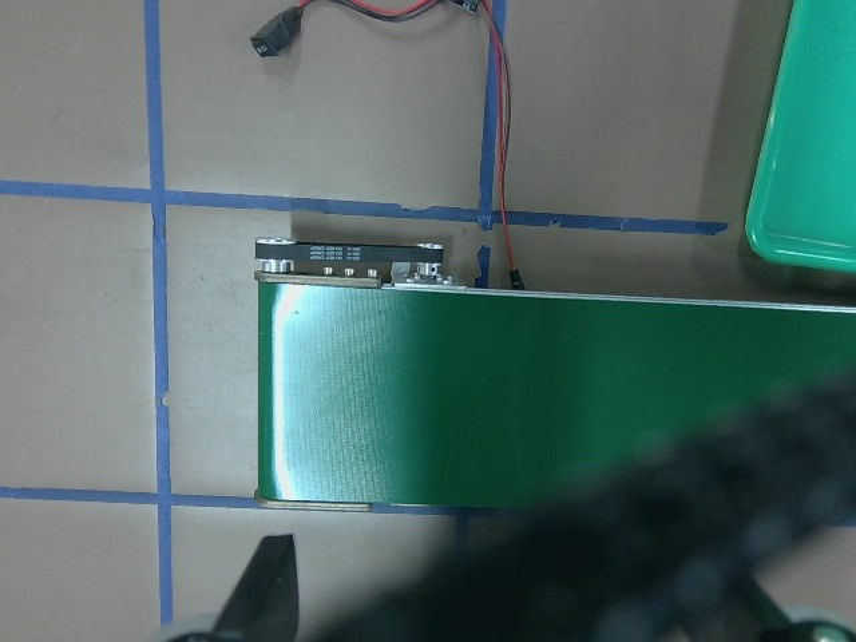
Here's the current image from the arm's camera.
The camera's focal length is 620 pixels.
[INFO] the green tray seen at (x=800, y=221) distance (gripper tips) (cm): 43.3
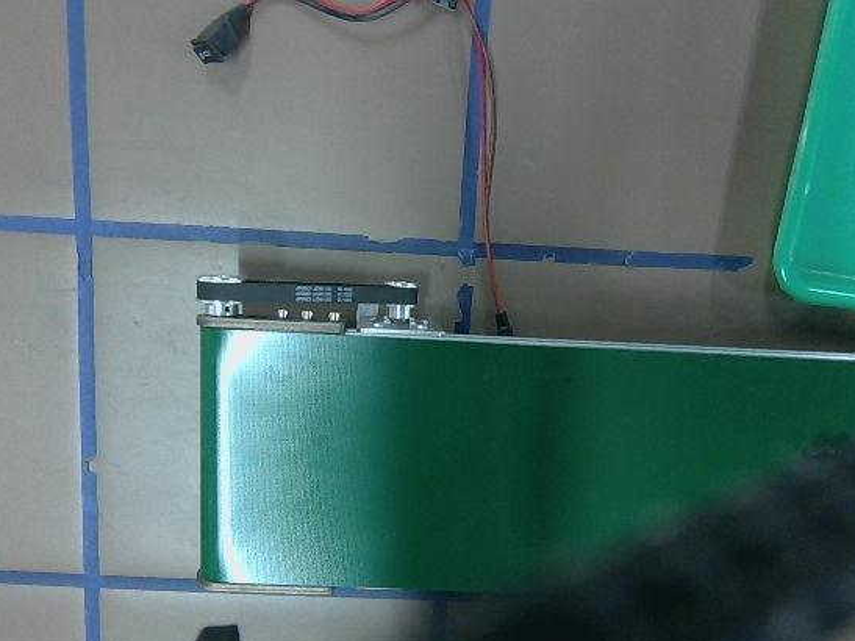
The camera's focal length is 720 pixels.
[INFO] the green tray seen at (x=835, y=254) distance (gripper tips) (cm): 43.1
